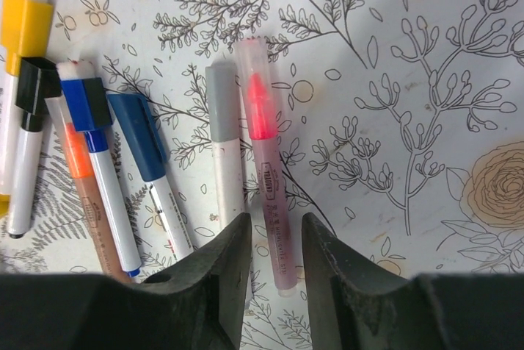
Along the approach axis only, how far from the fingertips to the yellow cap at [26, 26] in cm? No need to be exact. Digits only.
5
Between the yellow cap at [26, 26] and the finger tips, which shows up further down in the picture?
the finger tips
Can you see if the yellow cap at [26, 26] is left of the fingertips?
yes
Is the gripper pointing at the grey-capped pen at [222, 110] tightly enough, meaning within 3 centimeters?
no
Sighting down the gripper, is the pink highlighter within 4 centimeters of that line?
yes
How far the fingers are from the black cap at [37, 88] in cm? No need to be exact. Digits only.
12
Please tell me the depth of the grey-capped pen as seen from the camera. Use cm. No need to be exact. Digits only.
14
